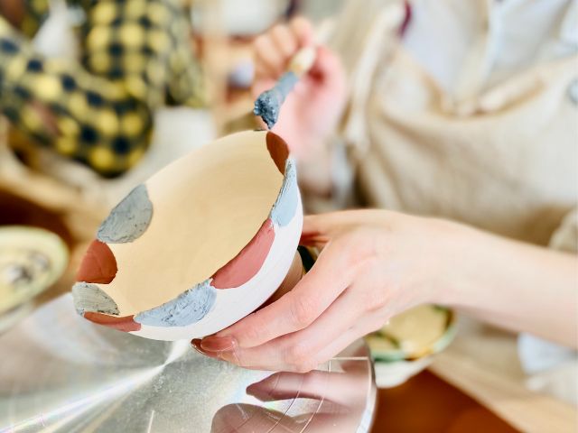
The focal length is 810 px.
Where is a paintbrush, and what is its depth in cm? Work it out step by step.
Position in the image: (284, 86)
Edge pixels: (261, 117), (313, 46)
Apparent span = sqrt((313 - 261)**2 + (117 - 46)**2) = 88 px
Physical span ~ 4.8 cm
Distance = focal length * physical span / apparent span = 810 * 4.8 / 88 = 44.2 cm
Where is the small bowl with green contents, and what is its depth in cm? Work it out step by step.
Position in the image: (410, 343)
Edge pixels: (376, 372), (450, 309)
Apparent span = sqrt((450 - 376)**2 + (372 - 309)**2) = 97 px
Physical span ~ 6.0 cm
Distance = focal length * physical span / apparent span = 810 * 6.0 / 97 = 50.1 cm
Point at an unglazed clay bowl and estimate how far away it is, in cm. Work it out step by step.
Position in the image: (195, 241)
Edge pixels: (92, 320), (293, 165)
Apparent span = sqrt((293 - 92)**2 + (320 - 165)**2) = 254 px
Physical span ~ 12.9 cm
Distance = focal length * physical span / apparent span = 810 * 12.9 / 254 = 41.1 cm
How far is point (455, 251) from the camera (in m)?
0.481
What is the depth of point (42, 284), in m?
0.575
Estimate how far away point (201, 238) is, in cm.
43.3
